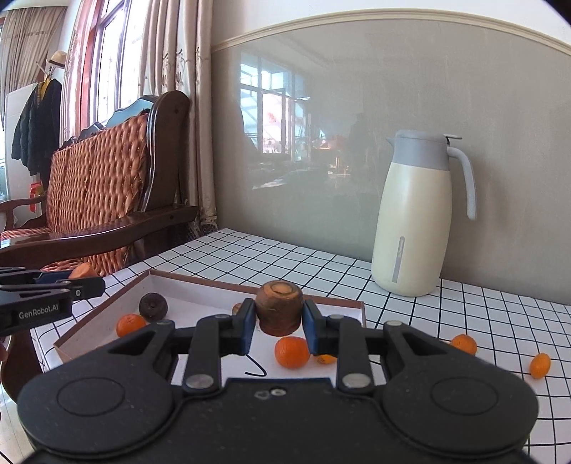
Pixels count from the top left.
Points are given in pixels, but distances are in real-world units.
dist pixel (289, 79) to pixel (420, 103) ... 12 inches
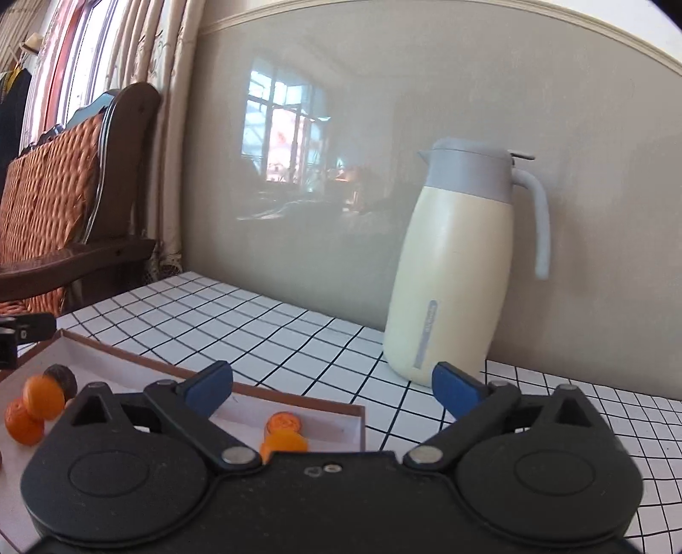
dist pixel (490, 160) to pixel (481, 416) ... 11 inches
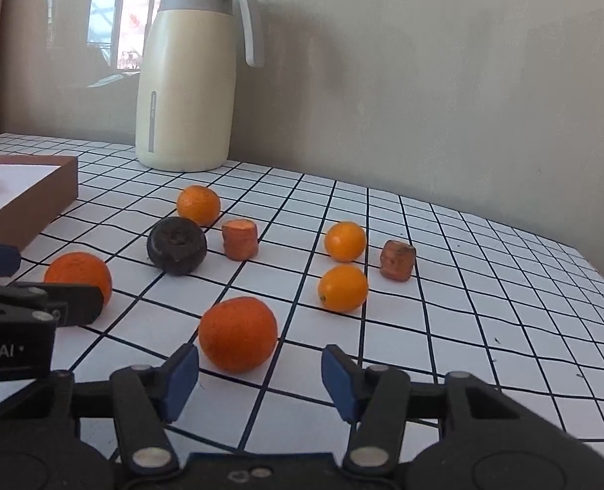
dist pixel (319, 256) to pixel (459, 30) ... 16 inches
